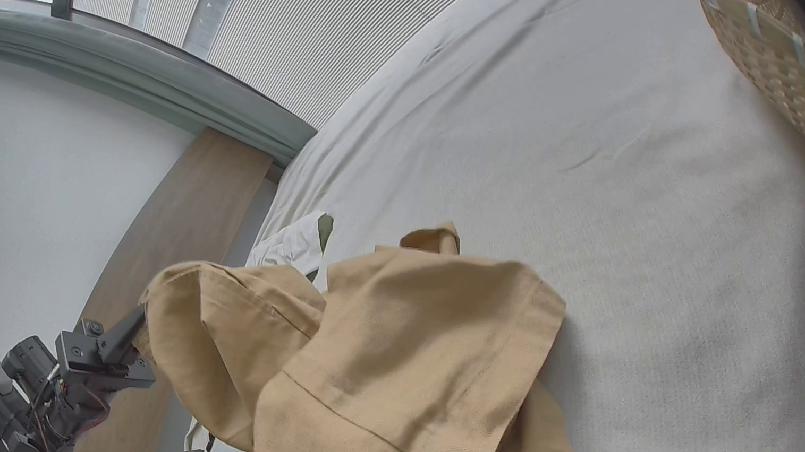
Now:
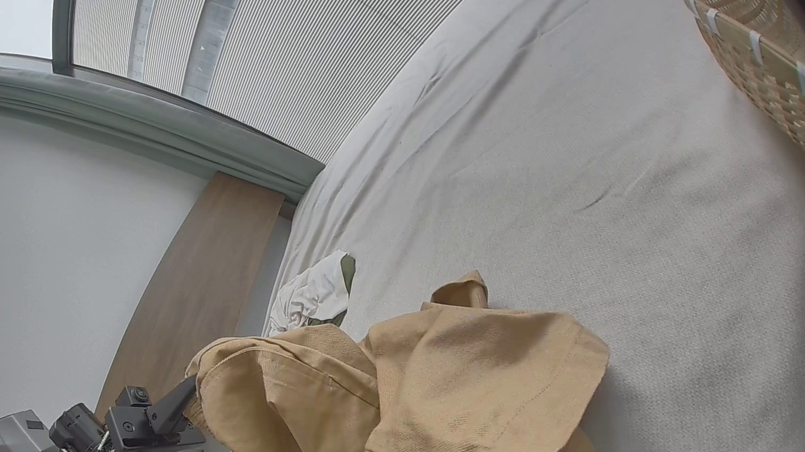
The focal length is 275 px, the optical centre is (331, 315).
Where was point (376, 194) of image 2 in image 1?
[362, 156]
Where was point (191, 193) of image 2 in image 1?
[176, 146]
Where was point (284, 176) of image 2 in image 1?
[275, 139]
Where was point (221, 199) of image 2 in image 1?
[207, 155]
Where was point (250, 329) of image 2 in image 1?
hidden
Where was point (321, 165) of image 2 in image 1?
[315, 131]
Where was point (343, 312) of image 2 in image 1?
[315, 270]
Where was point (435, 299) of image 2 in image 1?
[402, 244]
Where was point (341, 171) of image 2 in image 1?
[333, 134]
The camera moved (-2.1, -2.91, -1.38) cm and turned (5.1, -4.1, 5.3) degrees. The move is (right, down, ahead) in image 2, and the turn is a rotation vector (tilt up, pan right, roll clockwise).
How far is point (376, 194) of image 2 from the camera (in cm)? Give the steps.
Same point in image 1: (362, 156)
Lens distortion: too large to triangulate
Depth ≈ 53.4 cm
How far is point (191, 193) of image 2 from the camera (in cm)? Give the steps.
Same point in image 1: (176, 146)
Lens distortion: too large to triangulate
Depth ≈ 124.7 cm
